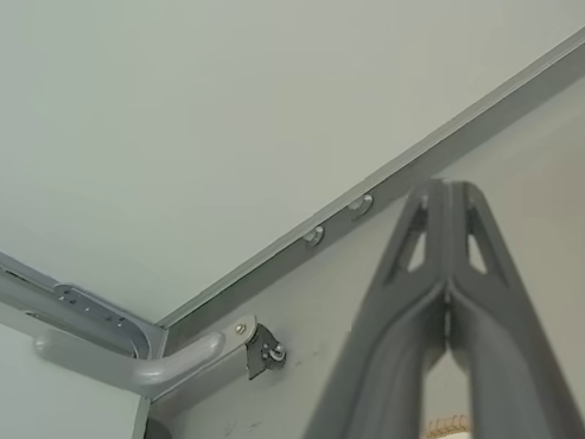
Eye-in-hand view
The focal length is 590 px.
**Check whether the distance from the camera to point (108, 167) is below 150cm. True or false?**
true

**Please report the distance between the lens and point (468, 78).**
70.1cm

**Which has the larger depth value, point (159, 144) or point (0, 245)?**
point (0, 245)

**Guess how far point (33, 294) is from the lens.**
92.1cm

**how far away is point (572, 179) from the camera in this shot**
63.2cm

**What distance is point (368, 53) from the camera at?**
68.4cm

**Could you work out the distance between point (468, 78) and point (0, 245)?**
67.6cm

